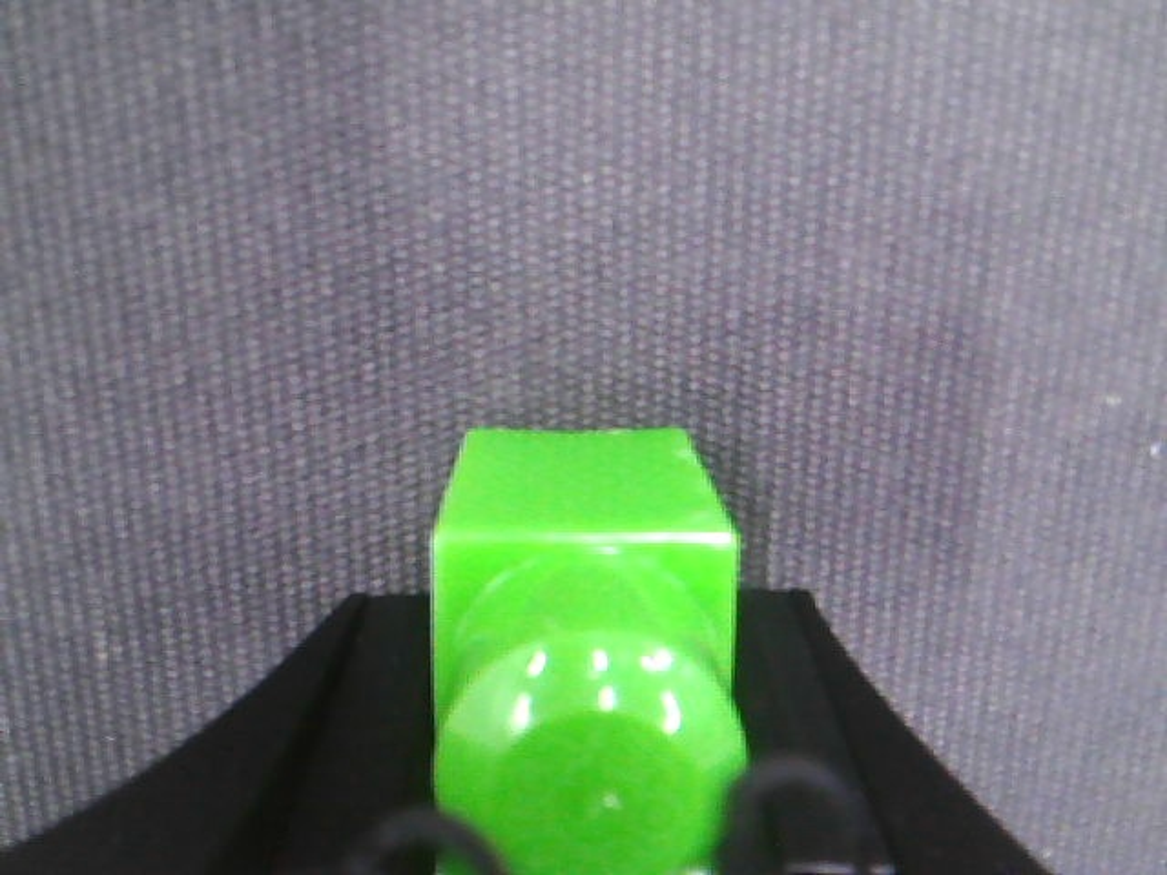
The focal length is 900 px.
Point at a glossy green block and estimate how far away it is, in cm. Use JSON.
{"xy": [589, 751], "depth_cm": 7.8}
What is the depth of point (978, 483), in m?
0.122
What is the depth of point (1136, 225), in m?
0.114
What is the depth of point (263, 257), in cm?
11.5
